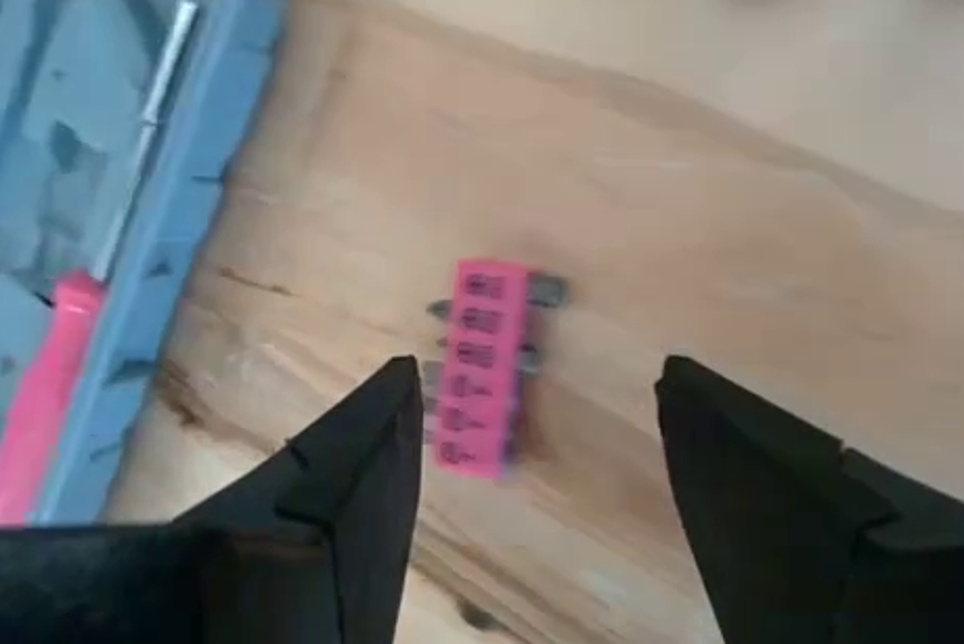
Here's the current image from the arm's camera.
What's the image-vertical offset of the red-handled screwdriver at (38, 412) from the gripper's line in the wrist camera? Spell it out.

down forty-seven millimetres

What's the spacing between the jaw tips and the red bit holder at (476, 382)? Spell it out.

forty-nine millimetres

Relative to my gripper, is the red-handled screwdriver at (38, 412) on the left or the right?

left

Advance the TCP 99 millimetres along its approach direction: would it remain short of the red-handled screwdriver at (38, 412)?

nope

